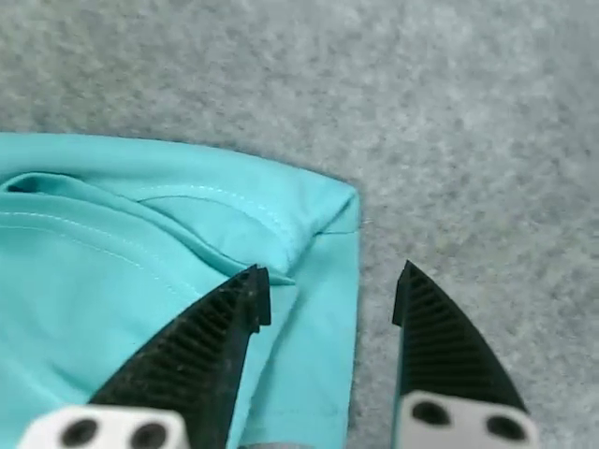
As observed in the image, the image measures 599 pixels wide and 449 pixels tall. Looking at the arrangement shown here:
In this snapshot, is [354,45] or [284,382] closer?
[354,45]

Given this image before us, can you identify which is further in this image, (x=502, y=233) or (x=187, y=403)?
(x=502, y=233)

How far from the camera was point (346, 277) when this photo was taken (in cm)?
16.7

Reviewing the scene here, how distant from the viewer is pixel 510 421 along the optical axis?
0.239ft

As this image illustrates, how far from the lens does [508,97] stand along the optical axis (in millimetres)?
148

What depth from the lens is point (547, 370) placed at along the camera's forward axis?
0.186m

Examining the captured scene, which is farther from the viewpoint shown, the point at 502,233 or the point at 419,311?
the point at 502,233

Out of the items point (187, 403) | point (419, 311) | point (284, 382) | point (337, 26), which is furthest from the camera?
point (284, 382)

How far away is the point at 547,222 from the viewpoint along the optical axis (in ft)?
0.537

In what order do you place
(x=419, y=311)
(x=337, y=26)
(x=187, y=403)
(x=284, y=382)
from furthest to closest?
1. (x=284, y=382)
2. (x=337, y=26)
3. (x=419, y=311)
4. (x=187, y=403)

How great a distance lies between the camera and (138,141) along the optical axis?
0.480 ft

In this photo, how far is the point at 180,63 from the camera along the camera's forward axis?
14.4 centimetres

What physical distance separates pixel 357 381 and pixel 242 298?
0.097 metres

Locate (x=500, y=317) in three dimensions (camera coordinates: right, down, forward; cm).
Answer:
(8.5, 4.1, 17.7)

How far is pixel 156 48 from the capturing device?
0.467 ft

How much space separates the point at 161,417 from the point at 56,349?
99 millimetres

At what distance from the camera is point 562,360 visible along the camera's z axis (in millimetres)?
184

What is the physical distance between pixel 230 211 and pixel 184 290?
32mm

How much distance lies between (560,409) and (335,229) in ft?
0.451

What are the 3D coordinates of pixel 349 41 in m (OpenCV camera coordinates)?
(0.018, -0.059, 0.142)

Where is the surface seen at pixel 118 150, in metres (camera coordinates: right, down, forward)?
(-0.059, -0.023, 0.142)

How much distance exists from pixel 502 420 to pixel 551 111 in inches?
4.67

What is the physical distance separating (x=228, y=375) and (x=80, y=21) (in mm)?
122
